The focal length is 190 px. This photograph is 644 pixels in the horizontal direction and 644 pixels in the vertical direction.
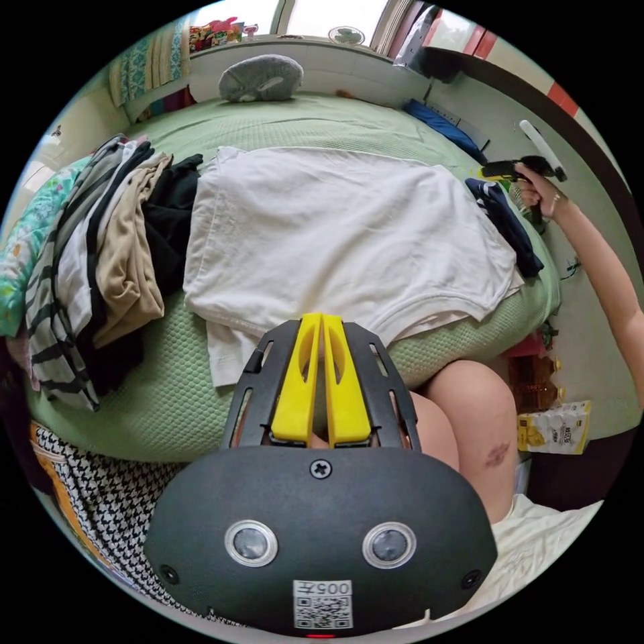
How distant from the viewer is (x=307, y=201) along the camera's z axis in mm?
203

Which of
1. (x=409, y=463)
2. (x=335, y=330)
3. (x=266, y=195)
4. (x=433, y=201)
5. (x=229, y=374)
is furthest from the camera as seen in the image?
(x=433, y=201)

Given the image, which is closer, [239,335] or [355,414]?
[355,414]

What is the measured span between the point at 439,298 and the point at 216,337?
0.803 feet

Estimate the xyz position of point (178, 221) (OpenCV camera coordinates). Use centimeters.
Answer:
(-15.2, -10.9, 14.0)

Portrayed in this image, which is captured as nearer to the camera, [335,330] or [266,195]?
[335,330]

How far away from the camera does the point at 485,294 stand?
0.724 feet

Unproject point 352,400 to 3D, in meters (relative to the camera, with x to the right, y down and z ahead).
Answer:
(0.011, 0.030, 0.074)

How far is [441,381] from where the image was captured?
18.7 centimetres

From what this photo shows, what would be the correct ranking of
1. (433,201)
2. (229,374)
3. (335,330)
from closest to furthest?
1. (335,330)
2. (229,374)
3. (433,201)

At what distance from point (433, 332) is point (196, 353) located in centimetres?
24.9

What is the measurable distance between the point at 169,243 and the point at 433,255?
314 mm

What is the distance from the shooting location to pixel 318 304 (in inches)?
6.87

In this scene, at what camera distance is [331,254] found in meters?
0.189

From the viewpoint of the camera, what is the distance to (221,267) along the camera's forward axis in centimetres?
15.5

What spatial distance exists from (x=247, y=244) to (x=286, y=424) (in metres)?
0.168

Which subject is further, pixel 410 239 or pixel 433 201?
pixel 433 201

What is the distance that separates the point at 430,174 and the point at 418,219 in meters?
0.211

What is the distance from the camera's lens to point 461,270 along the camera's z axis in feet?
0.728

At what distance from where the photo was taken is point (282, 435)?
61 mm

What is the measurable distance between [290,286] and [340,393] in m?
0.122

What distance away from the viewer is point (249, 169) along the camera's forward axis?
0.179m

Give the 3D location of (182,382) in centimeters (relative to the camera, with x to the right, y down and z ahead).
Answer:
(-13.6, 5.3, 14.3)
